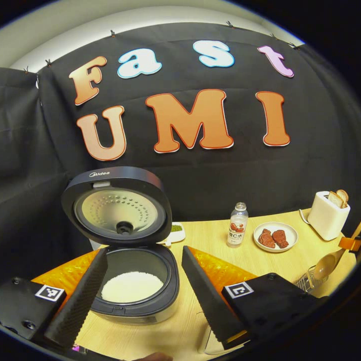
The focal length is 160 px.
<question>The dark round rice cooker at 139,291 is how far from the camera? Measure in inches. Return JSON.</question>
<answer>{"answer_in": 12.8}</answer>
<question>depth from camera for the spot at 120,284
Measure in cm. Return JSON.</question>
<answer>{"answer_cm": 34.1}</answer>
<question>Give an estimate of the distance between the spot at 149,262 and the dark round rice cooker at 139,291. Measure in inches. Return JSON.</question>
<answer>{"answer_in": 3.9}</answer>
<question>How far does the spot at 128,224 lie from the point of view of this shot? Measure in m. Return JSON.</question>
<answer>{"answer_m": 0.341}</answer>
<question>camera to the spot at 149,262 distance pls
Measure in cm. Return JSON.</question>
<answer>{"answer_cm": 37.7}</answer>
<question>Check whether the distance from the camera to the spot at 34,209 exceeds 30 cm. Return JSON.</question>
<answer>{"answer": true}</answer>
